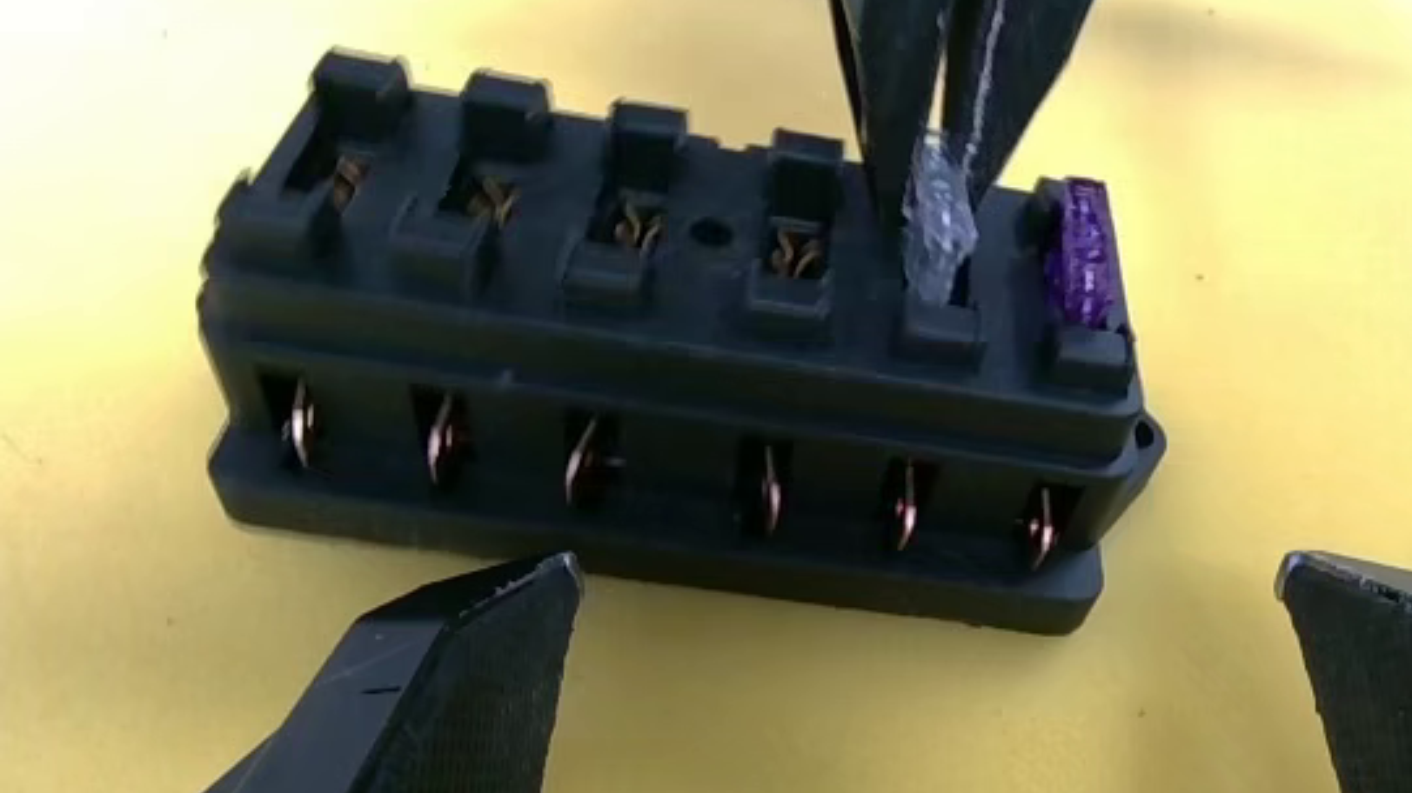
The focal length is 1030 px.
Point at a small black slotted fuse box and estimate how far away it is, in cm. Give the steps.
Pixel: (512, 327)
Edge pixels: (205, 275), (1140, 406)
Size in pixels = √((1140 - 205)² + (406 - 275)²) = 944 px
Actual size ≈ 8.7 cm
Depth = focal length × actual size / size in pixels = 1030 × 8.7 / 944 = 9.5 cm
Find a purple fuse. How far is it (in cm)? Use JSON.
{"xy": [1081, 267], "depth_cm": 9.9}
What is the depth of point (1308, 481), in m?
0.130
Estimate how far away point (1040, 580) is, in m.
0.108
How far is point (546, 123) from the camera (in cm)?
10.8
